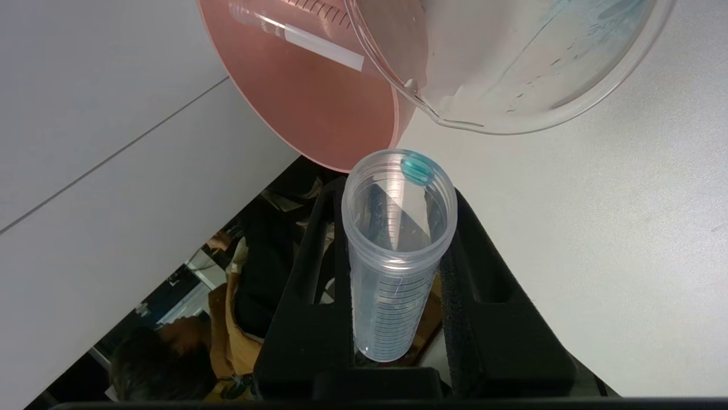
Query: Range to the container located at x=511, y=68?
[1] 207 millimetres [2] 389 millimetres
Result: 1
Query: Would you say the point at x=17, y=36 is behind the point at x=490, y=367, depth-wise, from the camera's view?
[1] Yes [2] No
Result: 1
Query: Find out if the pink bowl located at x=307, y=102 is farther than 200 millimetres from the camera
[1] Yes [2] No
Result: 1
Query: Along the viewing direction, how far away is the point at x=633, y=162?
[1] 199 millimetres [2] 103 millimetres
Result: 1
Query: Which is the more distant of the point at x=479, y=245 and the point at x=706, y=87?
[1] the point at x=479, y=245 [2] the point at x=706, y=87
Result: 2
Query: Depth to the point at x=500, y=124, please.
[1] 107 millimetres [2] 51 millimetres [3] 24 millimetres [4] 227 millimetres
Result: 1
